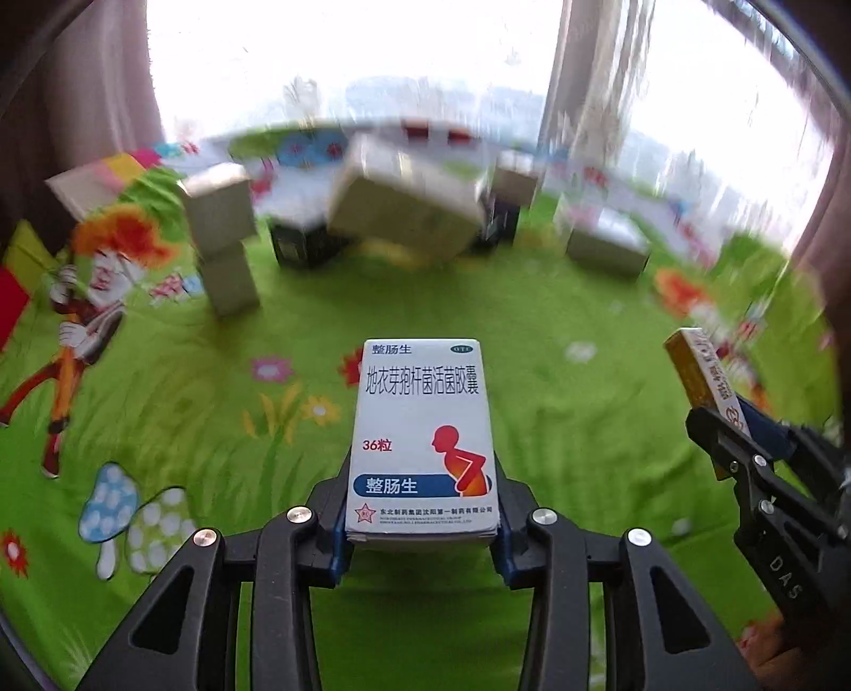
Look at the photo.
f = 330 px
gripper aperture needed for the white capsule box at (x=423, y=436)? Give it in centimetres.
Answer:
4.1cm
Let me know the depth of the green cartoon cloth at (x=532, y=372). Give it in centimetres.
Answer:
17.8cm
